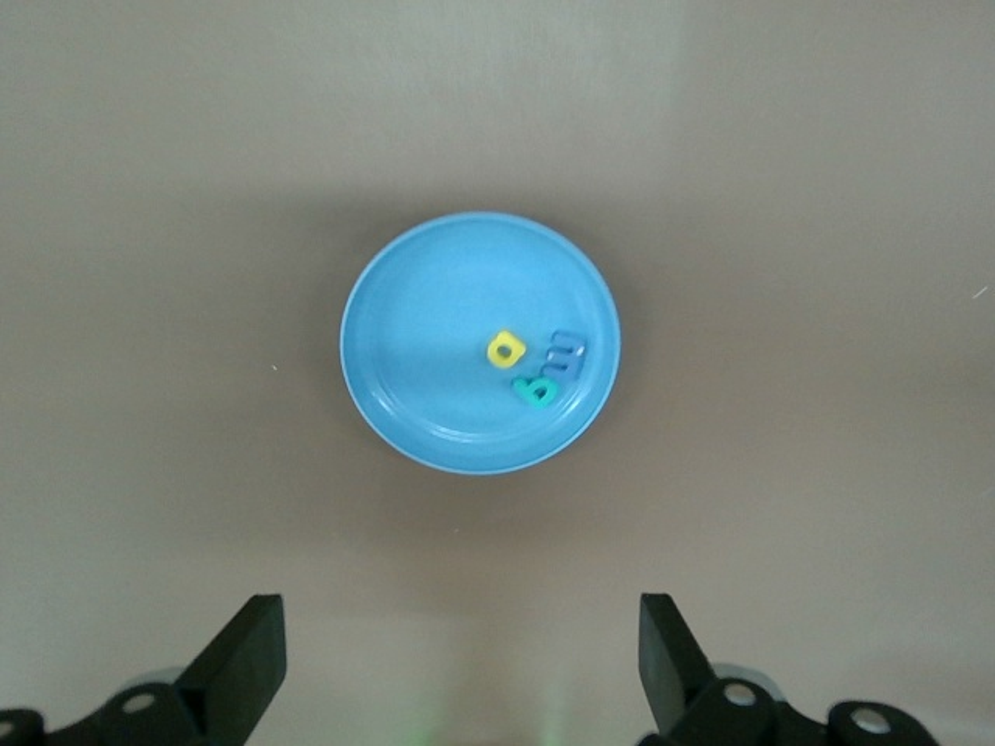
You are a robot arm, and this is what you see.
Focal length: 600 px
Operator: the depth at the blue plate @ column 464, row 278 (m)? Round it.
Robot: 0.42 meters
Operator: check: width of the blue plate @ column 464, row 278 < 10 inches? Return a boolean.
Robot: true
